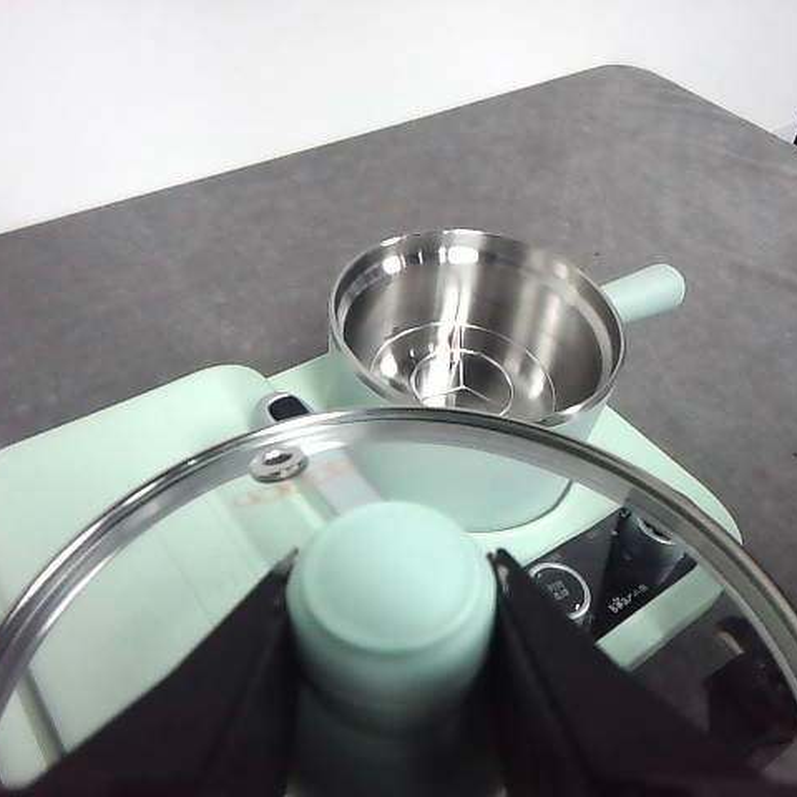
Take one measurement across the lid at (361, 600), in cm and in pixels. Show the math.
Real span ~ 15.0 cm
Opposite edges: (19, 600), (784, 600)
Span in the image = 784 - 19 = 765 px
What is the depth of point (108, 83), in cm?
62.0
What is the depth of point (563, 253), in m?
0.692
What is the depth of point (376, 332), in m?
0.433
